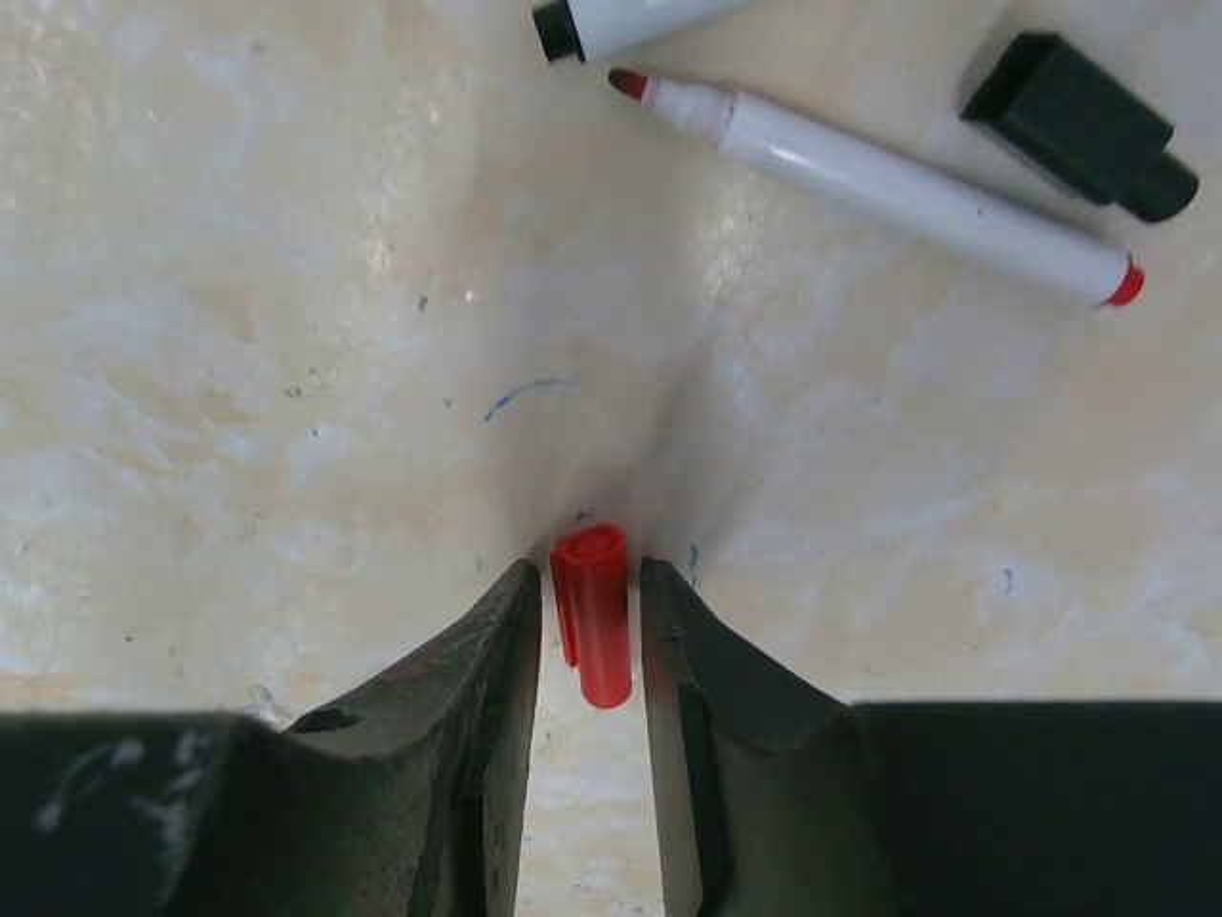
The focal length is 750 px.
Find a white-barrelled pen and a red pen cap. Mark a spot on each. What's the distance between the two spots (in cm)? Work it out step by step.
White-barrelled pen: pixel (749, 128), depth ≈ 10.5 cm
Red pen cap: pixel (587, 558), depth ≈ 13.8 cm
Gap in the image plane ≈ 6.9 cm
Depth gap = 13.8 - 10.5 = 3.3 cm
Straight-line distance = sqrt(gap in the image plane^2 + depth gap^2) = sqrt(6.9^2 + 3.3^2) = 7.6 cm
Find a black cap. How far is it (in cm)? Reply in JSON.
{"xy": [1045, 100], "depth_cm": 9.9}
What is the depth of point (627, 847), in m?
0.201
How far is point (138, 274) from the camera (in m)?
0.117
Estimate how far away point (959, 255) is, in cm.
12.1
